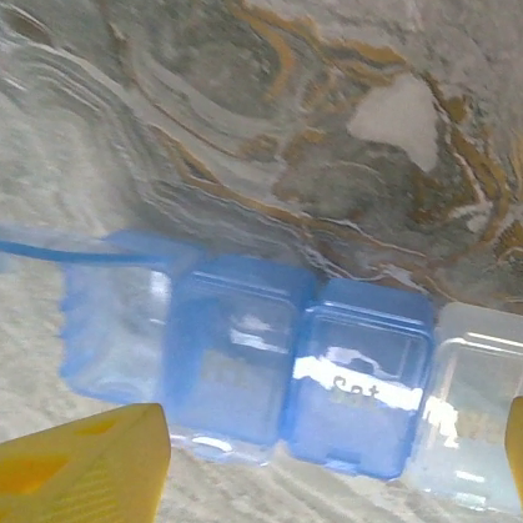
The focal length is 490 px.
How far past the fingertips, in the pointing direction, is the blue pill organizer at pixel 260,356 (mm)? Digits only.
13
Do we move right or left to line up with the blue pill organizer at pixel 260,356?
left
